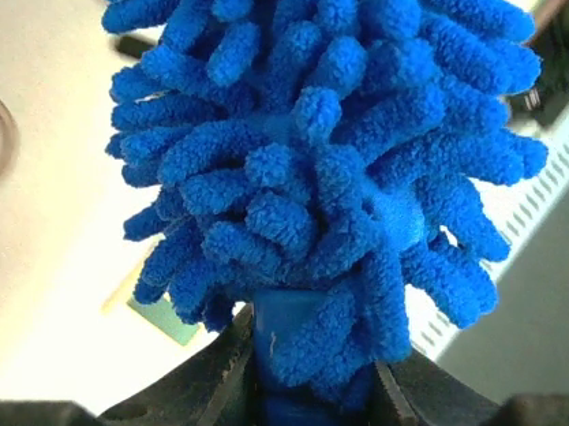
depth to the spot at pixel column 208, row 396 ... 8 centimetres
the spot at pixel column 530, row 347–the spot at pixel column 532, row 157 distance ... 43 centimetres
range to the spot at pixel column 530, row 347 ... 47 centimetres
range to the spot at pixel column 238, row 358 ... 10 centimetres
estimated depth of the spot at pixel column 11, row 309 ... 42 centimetres
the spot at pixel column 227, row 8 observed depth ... 10 centimetres
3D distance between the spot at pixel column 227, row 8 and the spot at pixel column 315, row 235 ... 5 centimetres
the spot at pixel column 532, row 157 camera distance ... 10 centimetres
